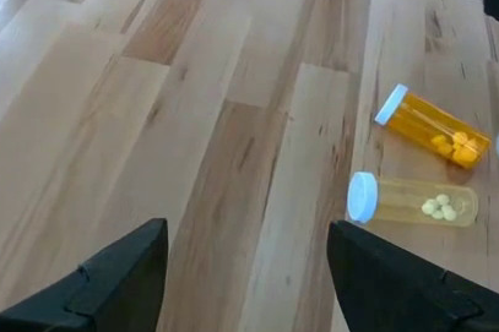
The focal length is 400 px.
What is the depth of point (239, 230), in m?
0.217
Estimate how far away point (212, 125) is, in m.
0.254
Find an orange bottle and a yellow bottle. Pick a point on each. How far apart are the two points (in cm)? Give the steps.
Orange bottle: pixel (434, 134), depth ≈ 24.0 cm
Yellow bottle: pixel (413, 202), depth ≈ 22.7 cm
Difference across the image ≈ 4.5 cm
Depth difference = 24.0 - 22.7 = 1.3 cm
Total distance = √(difference across the image² + depth difference²) = √(4.5² + 1.3²) = 4.7 cm
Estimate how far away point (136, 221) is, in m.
0.219
